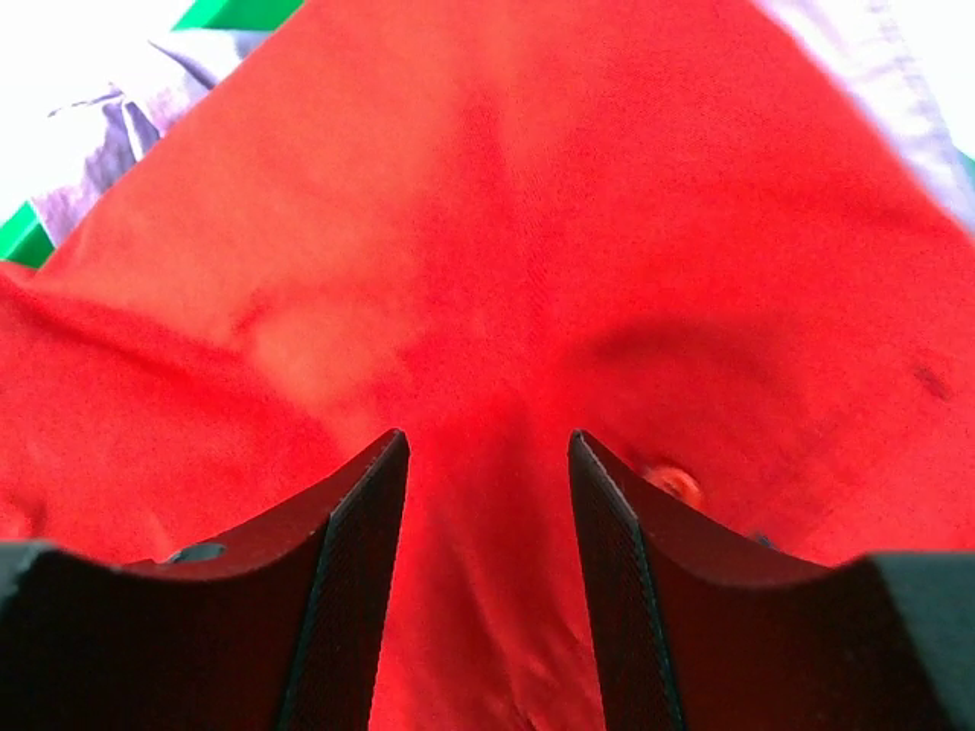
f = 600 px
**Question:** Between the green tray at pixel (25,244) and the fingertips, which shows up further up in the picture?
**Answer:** The green tray at pixel (25,244)

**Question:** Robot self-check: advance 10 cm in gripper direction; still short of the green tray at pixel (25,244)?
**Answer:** Nope

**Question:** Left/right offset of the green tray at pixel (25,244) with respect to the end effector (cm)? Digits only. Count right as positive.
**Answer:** -15.6

